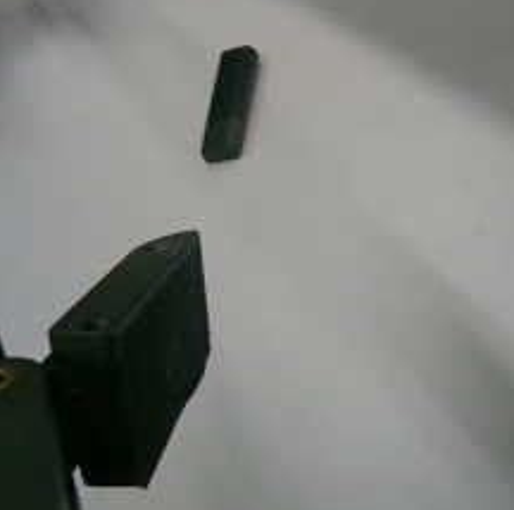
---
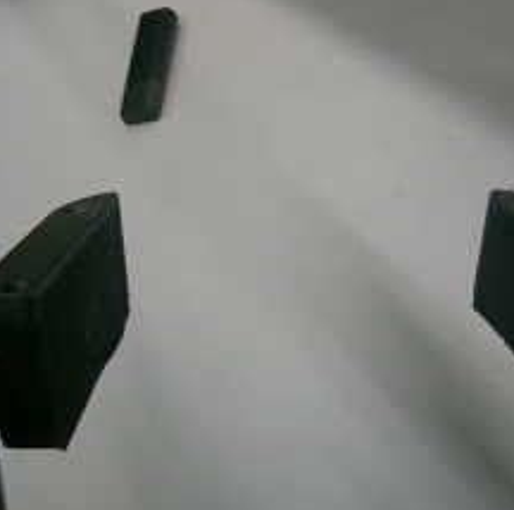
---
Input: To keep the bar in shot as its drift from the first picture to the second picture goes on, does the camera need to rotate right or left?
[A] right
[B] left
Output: B
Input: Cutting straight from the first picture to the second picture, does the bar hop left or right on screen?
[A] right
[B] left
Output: B
